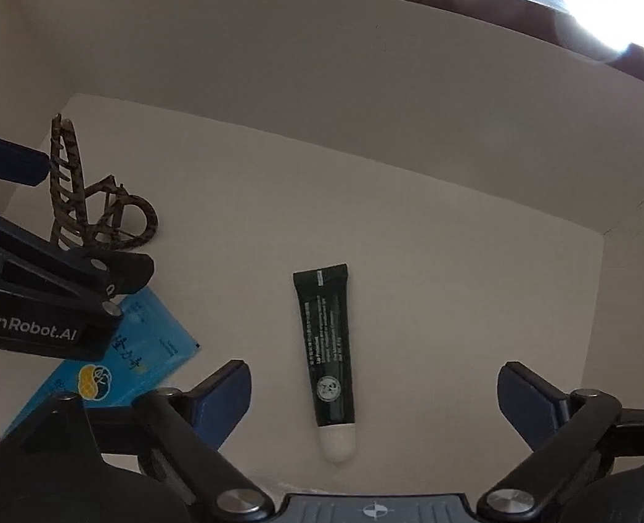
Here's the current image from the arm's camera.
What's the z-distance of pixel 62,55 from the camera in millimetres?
217 mm.
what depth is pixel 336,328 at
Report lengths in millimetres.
196 mm.
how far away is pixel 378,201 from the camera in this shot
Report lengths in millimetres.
220 mm.
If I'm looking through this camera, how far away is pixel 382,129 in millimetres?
200 mm.
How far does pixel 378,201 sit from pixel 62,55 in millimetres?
201 mm.
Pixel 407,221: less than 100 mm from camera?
No.
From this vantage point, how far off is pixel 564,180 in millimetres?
181 mm.
